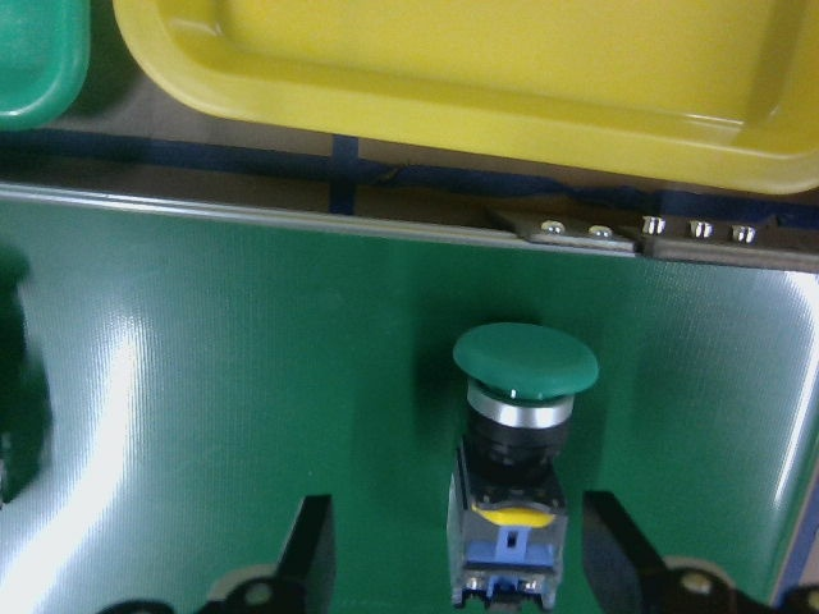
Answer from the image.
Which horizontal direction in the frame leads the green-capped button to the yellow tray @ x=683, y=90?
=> right
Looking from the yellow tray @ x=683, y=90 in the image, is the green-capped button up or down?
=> down
